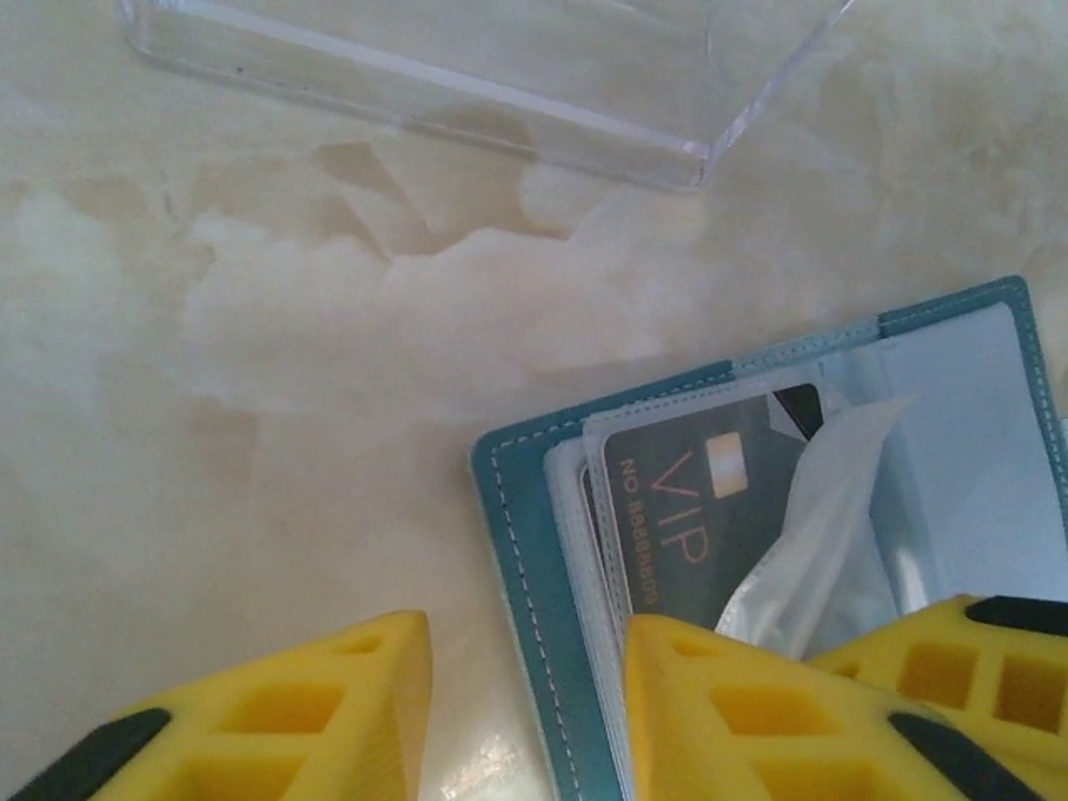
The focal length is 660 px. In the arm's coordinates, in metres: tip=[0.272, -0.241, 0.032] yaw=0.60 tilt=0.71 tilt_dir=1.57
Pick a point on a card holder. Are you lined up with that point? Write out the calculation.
Card holder: pixel (518, 551)
Going straight down, the gripper lands at: (477, 619)
Error right in the picture ≈ 0.005 m
Error up in the picture ≈ 0.012 m
Picture right, in the arm's axes = (cos(yaw), sin(yaw)) = (cos(0.60), sin(0.60)) = (0.825, 0.565)
Picture up, in the arm's axes = (-sin(yaw), cos(yaw)) = (-0.565, 0.825)
Move = error right · picture right + error up · picture up = 0.005 · (0.825, 0.565) + 0.012 · (-0.565, 0.825) = (-0.003, 0.013) m
Goal = tip + move = (0.272, -0.241) + (-0.003, 0.013) = (0.269, -0.228) m
Distance to move = √((-0.003)² + 0.013²) = 0.013 m
Lined up (within 0.02 m)? 0.013 < 0.02, so yes
